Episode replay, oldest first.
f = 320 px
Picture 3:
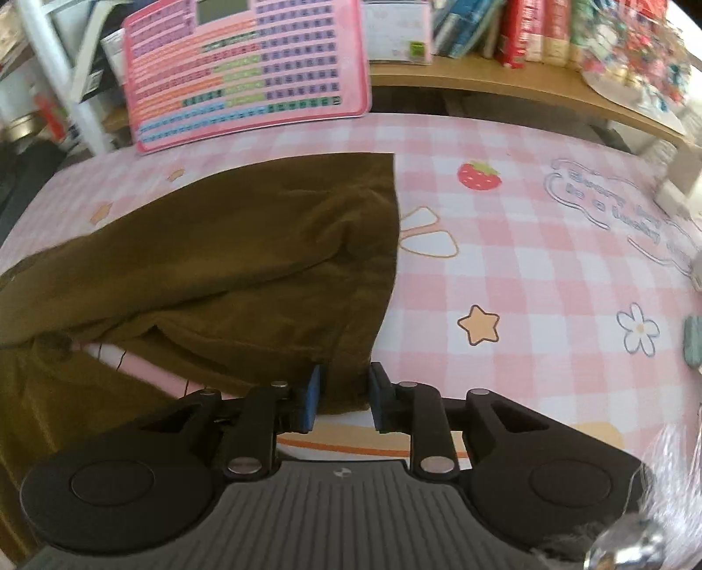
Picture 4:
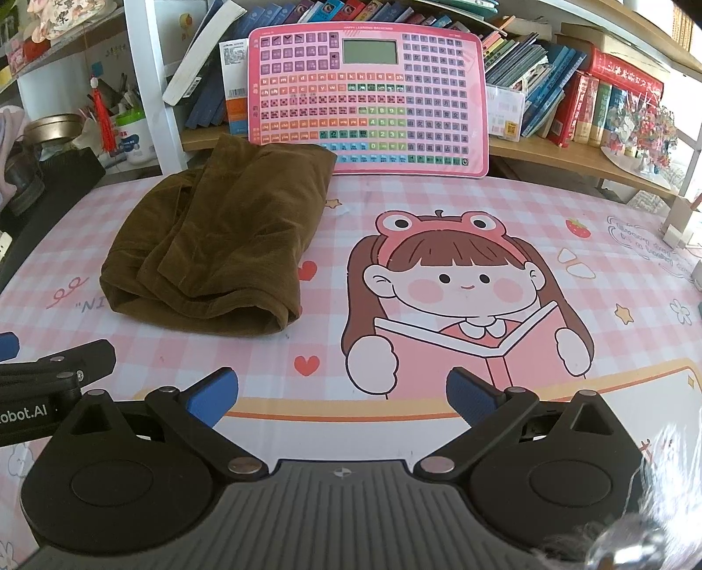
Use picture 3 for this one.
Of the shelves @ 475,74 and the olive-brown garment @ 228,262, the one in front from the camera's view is the olive-brown garment.
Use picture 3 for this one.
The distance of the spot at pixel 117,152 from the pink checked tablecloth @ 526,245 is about 549 mm.
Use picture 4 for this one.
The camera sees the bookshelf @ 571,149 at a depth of 421 mm.
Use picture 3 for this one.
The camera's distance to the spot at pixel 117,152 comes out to 395 mm.
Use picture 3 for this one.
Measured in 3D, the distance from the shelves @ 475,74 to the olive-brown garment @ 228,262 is 331 mm.
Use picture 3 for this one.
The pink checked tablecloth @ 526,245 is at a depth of 202 mm.
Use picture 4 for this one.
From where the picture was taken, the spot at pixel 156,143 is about 401 mm away.
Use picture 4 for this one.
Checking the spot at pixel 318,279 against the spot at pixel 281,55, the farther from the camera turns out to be the spot at pixel 281,55.
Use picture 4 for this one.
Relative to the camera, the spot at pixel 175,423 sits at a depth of 68 mm.
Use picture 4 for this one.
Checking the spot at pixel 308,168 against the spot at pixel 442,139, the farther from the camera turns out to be the spot at pixel 442,139.
